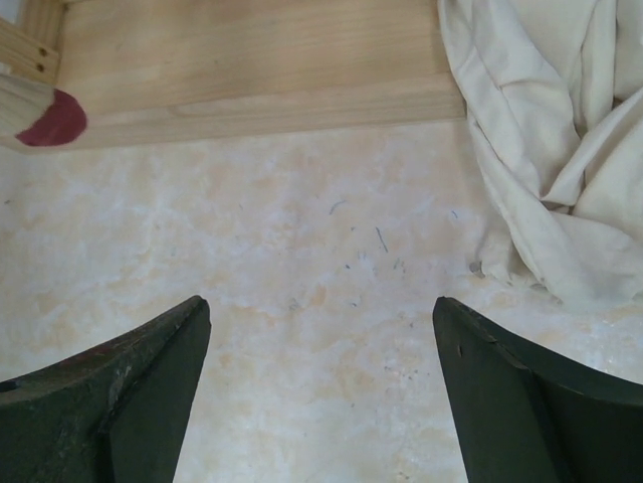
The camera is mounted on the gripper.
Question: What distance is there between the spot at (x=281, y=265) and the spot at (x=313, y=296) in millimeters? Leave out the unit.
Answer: 46

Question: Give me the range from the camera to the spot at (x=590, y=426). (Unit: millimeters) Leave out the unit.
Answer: 61

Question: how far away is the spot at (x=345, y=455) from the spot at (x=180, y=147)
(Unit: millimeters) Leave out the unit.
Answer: 363

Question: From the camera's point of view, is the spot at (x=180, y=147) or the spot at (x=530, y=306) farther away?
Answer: spot at (x=180, y=147)

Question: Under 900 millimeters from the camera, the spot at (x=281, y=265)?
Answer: yes

